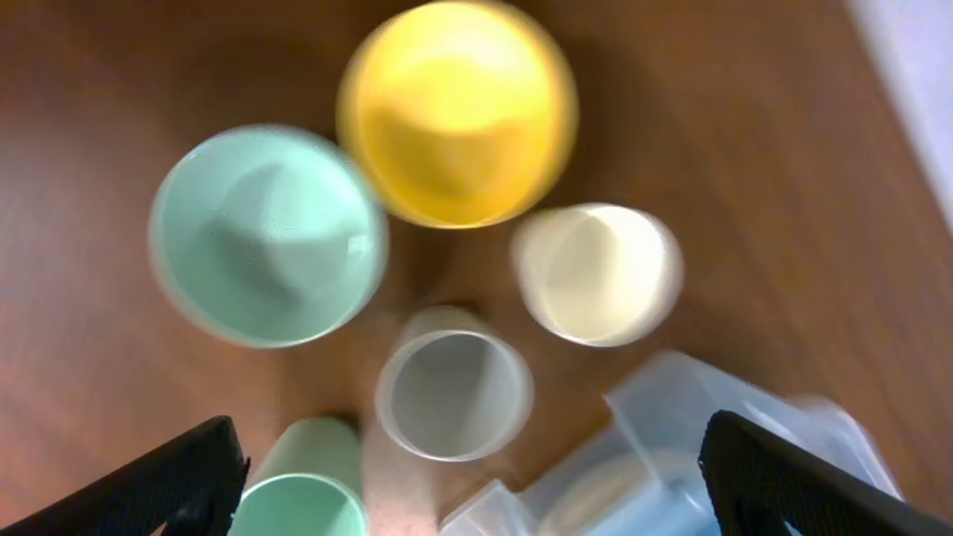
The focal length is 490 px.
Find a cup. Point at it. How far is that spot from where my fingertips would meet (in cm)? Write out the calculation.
Where the fingertips would meet: pixel (473, 440), depth ≈ 9.5 cm
Cup: pixel (597, 255), depth ≈ 32.9 cm
Forward = object depth − fingertip depth = 32.9 − 9.5 = 23.4 cm
Right of the fingertips ≈ 8.2 cm
Down from the fingertips ≈ -4.3 cm
Total distance = √(forward² + right² + down²) = √(23.4² + 8.2² + (-4.3)²) = 25.2 cm
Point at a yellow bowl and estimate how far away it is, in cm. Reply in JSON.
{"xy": [457, 97], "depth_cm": 29.9}
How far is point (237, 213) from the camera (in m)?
0.294
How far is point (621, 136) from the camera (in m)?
0.325
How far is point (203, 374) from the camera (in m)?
0.318
